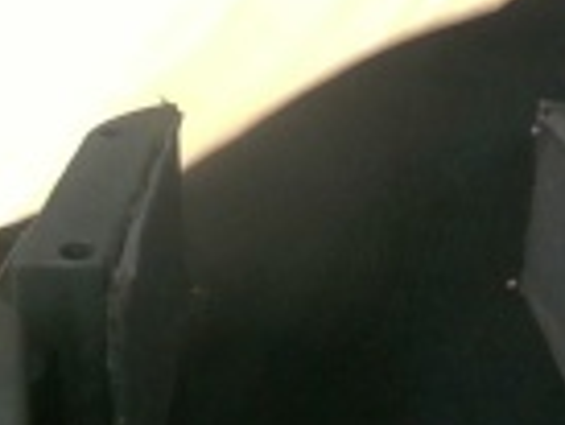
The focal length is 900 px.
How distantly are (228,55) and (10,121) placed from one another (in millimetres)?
68

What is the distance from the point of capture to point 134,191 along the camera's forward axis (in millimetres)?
88

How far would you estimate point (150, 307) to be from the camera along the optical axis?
0.283ft

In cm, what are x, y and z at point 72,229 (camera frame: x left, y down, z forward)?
(1.9, 0.1, 8.1)

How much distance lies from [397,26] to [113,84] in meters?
0.090

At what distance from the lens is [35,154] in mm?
253

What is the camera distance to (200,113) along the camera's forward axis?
26.0 centimetres

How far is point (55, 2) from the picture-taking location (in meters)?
0.288

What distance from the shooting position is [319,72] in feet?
0.881

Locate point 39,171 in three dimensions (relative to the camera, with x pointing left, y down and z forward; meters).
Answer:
(0.068, -0.012, 0.249)

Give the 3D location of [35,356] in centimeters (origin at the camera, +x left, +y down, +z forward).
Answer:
(2.0, 1.2, 7.4)

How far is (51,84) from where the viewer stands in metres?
0.267

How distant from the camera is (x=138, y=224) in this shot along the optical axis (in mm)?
84

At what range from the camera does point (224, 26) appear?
0.920 feet
